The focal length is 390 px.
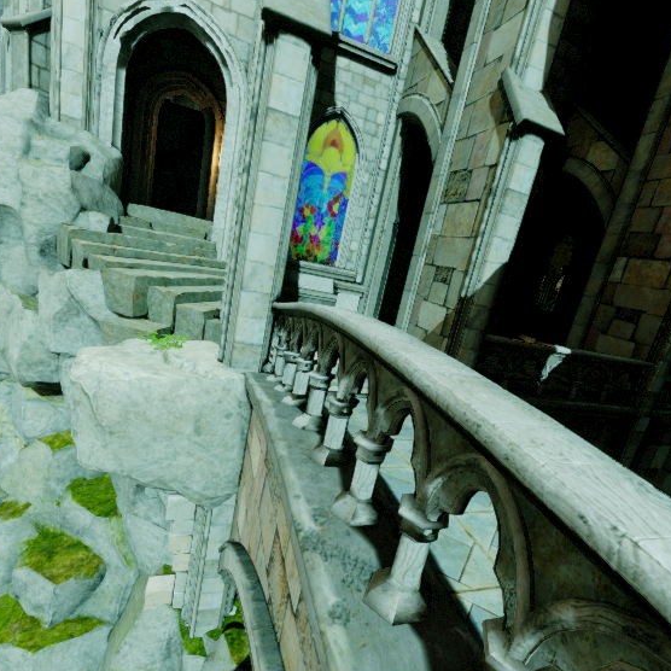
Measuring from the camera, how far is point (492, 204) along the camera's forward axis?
276 inches

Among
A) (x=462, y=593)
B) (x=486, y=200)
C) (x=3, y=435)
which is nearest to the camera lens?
(x=462, y=593)

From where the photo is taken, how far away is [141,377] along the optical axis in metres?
5.46

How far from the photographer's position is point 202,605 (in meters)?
7.34

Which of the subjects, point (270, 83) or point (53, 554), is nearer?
point (270, 83)

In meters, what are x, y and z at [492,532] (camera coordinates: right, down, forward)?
(1.36, 1.70, 3.20)

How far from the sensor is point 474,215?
745 centimetres

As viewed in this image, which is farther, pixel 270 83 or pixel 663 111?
pixel 663 111

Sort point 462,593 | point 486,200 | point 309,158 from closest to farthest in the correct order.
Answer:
point 462,593 < point 486,200 < point 309,158

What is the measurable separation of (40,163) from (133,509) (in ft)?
25.3

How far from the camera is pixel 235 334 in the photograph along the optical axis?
6202 mm

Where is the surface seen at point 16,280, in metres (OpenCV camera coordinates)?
(-7.26, -1.23, 9.17)

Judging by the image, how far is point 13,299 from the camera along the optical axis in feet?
30.1

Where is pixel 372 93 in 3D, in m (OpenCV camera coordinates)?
(1.11, -7.08, 11.65)

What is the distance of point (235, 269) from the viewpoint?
613 centimetres

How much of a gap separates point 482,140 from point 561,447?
786cm

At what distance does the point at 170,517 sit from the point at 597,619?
7386mm

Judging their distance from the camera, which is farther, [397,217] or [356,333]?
[397,217]

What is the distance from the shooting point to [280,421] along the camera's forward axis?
12.8 ft

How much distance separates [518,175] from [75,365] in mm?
7651

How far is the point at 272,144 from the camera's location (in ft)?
18.5

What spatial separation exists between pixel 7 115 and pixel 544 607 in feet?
39.8

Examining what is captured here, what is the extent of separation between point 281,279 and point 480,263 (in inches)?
146
